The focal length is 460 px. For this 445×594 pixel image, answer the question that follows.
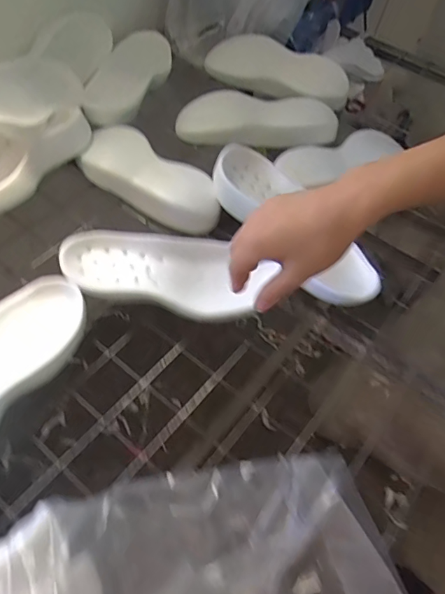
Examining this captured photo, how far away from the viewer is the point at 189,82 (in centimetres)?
103.4

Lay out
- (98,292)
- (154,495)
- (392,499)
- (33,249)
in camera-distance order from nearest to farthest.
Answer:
1. (154,495)
2. (98,292)
3. (33,249)
4. (392,499)

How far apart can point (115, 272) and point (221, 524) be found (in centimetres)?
34.9

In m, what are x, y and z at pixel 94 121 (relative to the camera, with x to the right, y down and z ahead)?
(-0.231, -0.316, 0.826)

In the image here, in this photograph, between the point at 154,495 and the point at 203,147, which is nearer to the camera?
the point at 154,495

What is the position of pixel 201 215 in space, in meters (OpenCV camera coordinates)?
(-0.033, -0.124, 0.700)

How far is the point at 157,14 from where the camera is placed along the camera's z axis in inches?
38.07

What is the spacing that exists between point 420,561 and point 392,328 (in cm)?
58.4

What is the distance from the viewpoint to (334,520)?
48.4 cm

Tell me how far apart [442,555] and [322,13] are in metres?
1.293

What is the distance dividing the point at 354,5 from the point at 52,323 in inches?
38.87

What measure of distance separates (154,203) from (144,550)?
0.480 m

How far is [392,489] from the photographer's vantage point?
1213 mm

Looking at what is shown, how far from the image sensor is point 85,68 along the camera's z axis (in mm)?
887

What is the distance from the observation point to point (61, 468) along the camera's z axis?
0.519m

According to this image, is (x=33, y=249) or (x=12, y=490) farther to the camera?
(x=12, y=490)

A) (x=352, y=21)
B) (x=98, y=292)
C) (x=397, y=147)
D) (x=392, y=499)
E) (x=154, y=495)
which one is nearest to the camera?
(x=154, y=495)

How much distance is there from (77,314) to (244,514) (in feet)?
1.024

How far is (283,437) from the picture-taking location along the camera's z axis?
132.3cm

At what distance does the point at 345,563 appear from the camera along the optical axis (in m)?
0.467

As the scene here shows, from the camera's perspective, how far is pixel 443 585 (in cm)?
110.1

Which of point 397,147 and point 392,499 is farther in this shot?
point 392,499

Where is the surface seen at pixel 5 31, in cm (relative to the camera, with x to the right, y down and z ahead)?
(-40.0, -49.0, 84.7)
